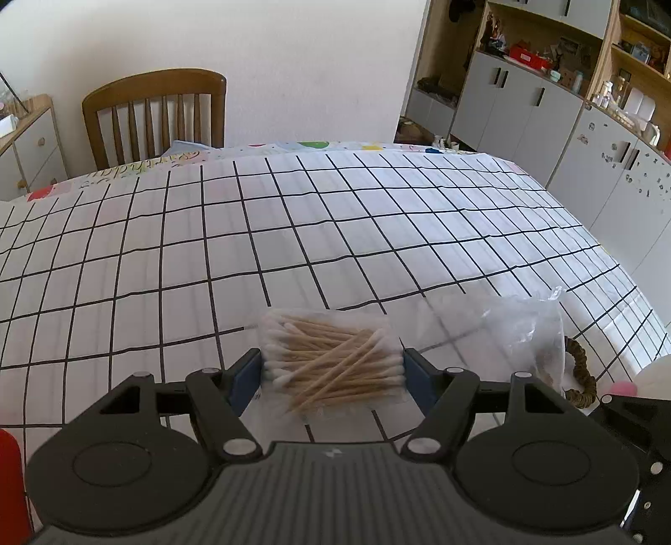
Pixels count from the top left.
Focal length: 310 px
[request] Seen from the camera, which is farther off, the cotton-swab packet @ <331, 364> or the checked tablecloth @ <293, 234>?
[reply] The checked tablecloth, it's more distant.
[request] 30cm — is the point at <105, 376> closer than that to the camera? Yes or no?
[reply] yes
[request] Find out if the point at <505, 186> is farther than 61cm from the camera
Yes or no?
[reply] no
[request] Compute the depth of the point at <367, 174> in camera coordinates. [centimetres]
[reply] Roughly 35.2cm from the viewpoint.
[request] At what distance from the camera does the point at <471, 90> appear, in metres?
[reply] Somewhere near 1.935m.
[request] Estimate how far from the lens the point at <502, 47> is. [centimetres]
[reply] It's 160.7cm away.
